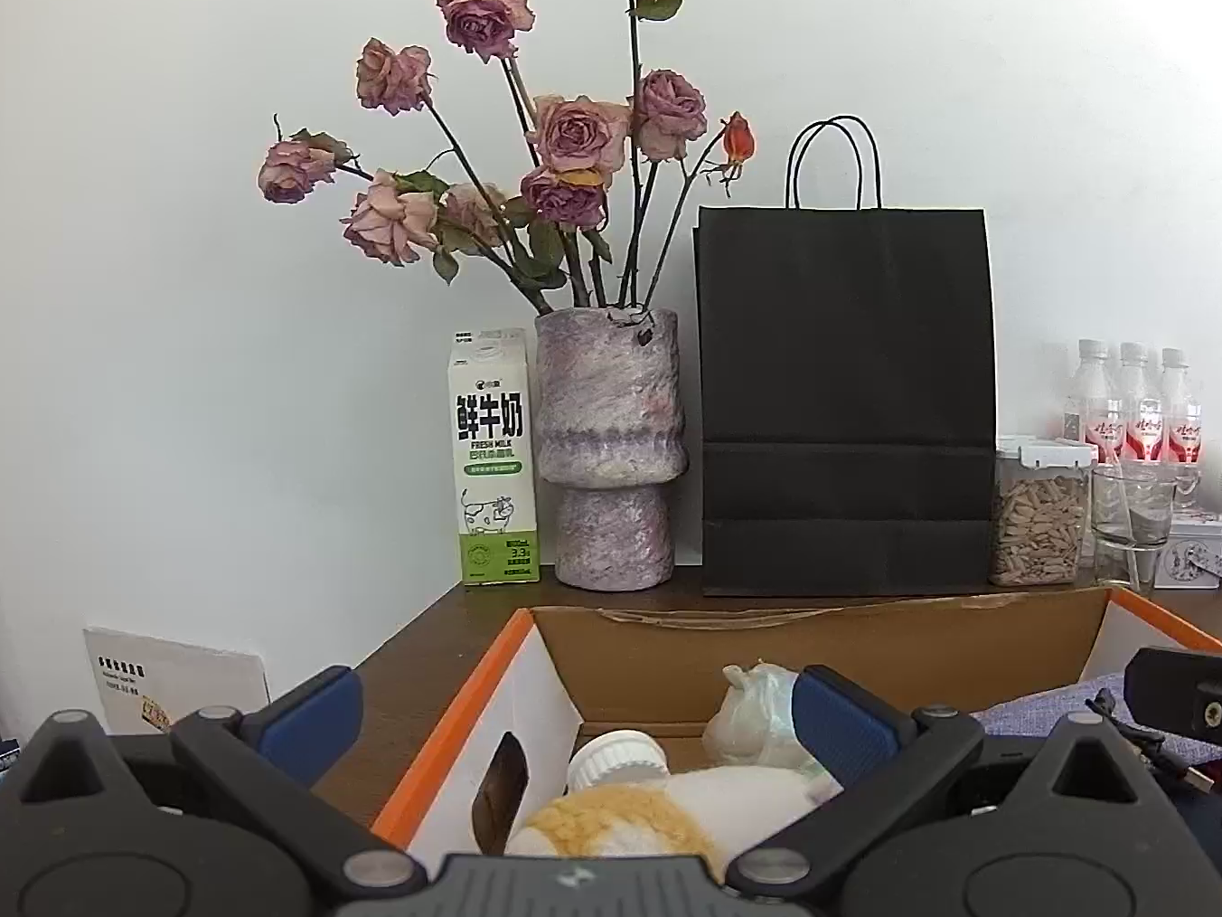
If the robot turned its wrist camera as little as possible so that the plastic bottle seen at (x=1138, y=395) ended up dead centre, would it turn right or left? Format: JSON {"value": "right"}
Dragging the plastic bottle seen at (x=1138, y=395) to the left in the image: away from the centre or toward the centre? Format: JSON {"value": "toward the centre"}
